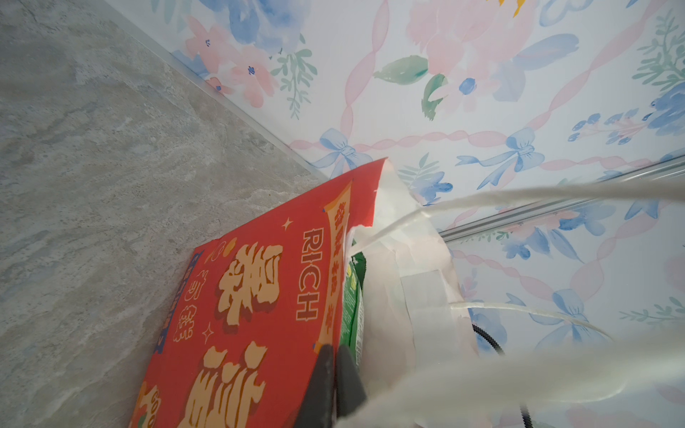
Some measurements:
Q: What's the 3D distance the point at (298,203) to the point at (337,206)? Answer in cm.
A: around 3.8 centimeters
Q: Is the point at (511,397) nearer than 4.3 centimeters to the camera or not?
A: no
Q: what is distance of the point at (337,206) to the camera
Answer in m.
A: around 0.138 meters
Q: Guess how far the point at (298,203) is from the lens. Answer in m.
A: around 0.165 meters
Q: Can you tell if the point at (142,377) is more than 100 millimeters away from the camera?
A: yes
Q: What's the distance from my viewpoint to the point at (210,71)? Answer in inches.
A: around 15.8 inches
